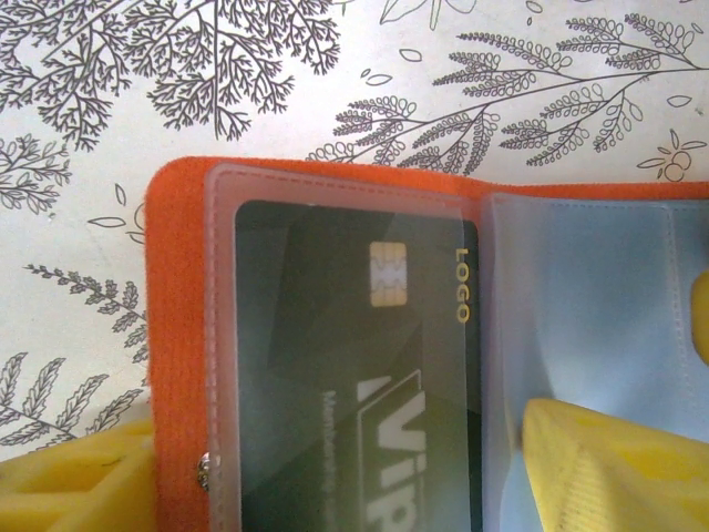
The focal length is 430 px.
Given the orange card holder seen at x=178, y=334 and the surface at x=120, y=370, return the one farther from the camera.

The surface at x=120, y=370

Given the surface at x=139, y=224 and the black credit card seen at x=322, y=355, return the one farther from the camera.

The surface at x=139, y=224

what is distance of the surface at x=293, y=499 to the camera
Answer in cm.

Approx. 6.7 cm

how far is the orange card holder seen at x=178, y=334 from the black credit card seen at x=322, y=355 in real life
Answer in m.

Approx. 0.022 m

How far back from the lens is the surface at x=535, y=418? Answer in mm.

Approx. 86 mm

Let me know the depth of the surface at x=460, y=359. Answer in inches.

Approx. 3.3 in

